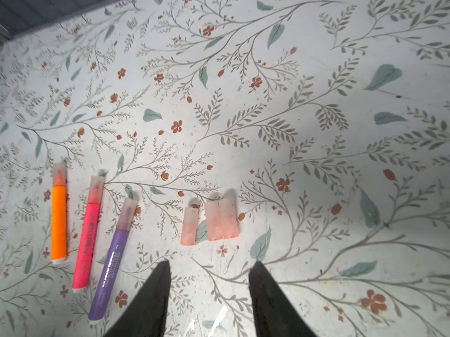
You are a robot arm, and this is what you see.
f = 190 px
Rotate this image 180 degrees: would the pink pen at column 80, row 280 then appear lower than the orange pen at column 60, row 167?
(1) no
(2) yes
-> 1
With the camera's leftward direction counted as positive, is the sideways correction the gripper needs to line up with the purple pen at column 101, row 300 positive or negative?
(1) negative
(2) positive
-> 2
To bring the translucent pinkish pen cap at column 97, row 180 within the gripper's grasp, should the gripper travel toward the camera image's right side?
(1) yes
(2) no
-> 2
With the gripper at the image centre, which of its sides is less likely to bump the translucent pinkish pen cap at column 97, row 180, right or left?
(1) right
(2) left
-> 1
